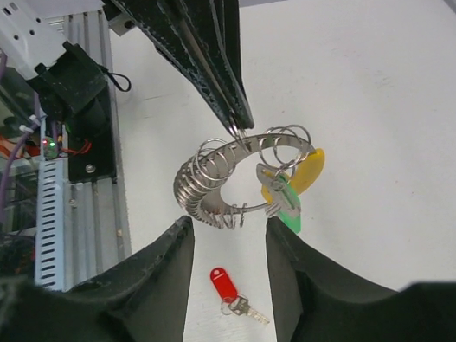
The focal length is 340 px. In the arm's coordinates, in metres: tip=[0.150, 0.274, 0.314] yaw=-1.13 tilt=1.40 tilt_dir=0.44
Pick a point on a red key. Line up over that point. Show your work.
Red key: at (225, 287)
Spot straight below the gripper: (231, 318)
Error right in the image ≈ -0.008 m
Error up in the image ≈ 0.037 m
Image right, in the arm's axes = (cos(yaw), sin(yaw)) = (cos(-1.13), sin(-1.13)) = (0.427, -0.904)
Image up, in the arm's axes = (-sin(yaw), cos(yaw)) = (0.904, 0.427)
Move = error right × image right + error up × image up = -0.008 × (0.427, -0.904) + 0.037 × (0.904, 0.427) = (0.030, 0.023) m
New position = tip + move = (0.150, 0.274) + (0.030, 0.023) = (0.180, 0.297) m
Length of the move = √(0.030² + 0.023²) = 0.038 m
Lined up already (within 0.02 m)? 0.038 ≥ 0.02, so no
